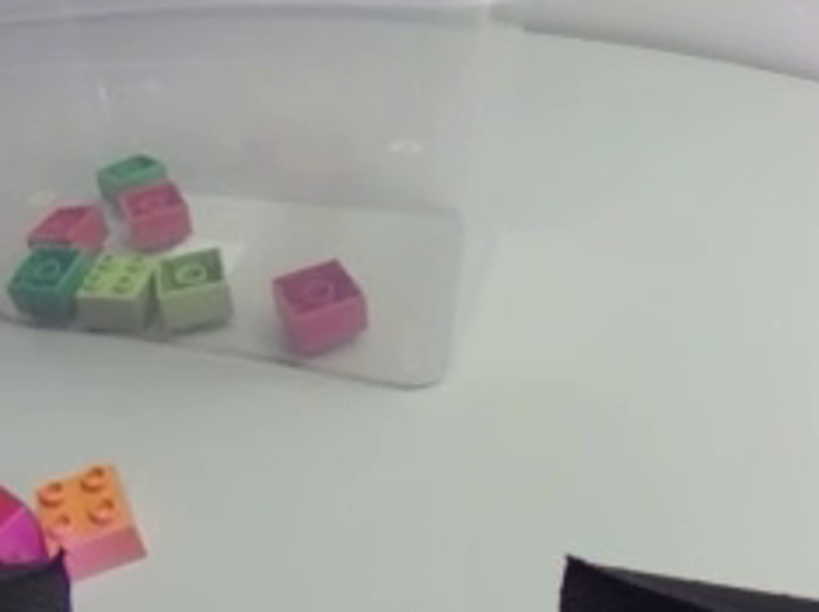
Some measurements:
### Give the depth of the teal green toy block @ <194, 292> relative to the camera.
0.326 m

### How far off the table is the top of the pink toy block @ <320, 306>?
0.051 m

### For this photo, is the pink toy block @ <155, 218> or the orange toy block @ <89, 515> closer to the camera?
the orange toy block

